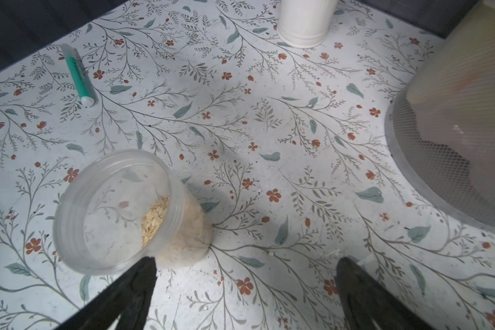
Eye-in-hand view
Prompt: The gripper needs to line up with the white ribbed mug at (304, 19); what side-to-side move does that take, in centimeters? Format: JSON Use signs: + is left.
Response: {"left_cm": -8.7}

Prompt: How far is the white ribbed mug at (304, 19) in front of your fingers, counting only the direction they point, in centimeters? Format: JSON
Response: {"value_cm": 29.2}

